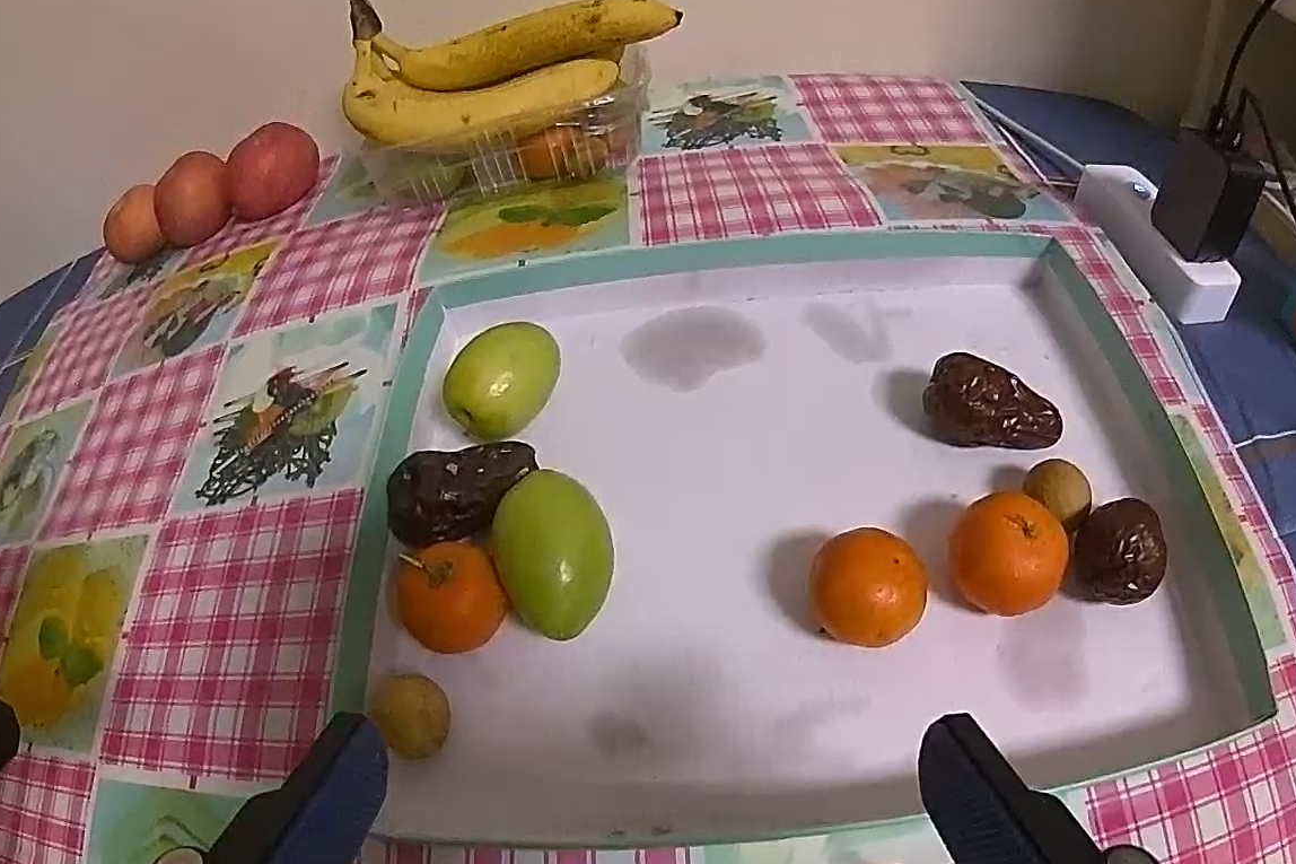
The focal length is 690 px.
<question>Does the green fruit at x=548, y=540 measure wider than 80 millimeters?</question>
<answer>no</answer>
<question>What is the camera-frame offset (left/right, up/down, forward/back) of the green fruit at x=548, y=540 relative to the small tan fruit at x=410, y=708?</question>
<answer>right 41 millimeters, up 50 millimeters, forward 9 millimeters</answer>
